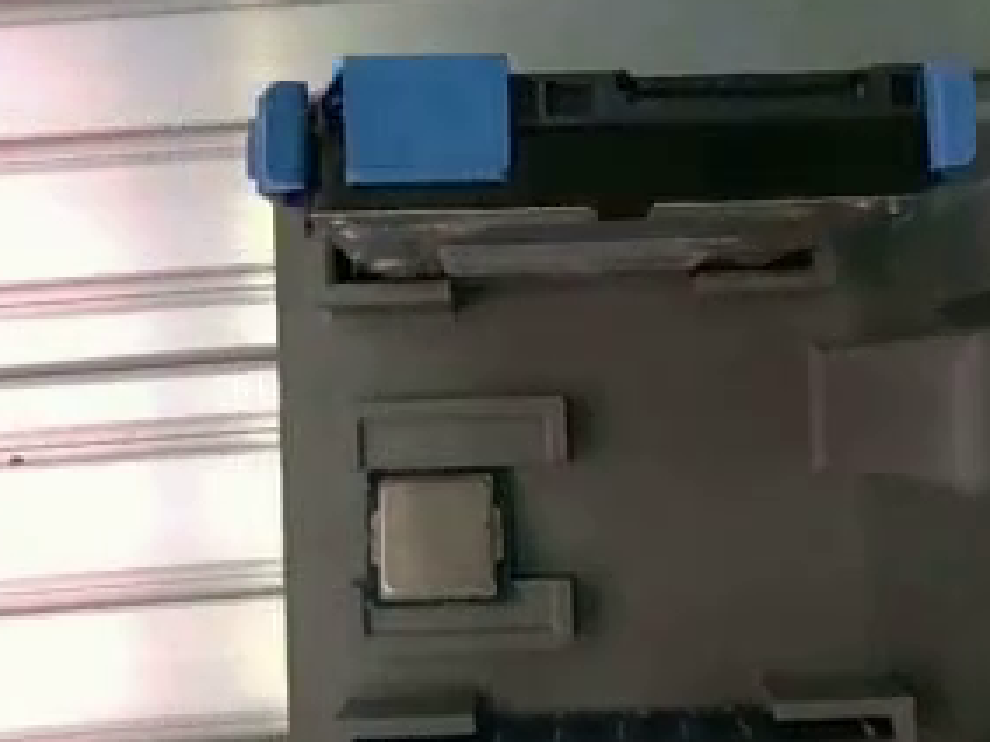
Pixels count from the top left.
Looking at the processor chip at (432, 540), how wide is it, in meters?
0.033 m
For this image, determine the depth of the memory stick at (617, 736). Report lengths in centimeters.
35.6 cm
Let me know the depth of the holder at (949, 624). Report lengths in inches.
14.6 in
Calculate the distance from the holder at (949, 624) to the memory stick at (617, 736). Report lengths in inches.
3.7 in
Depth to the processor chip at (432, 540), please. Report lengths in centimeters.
35.9 cm
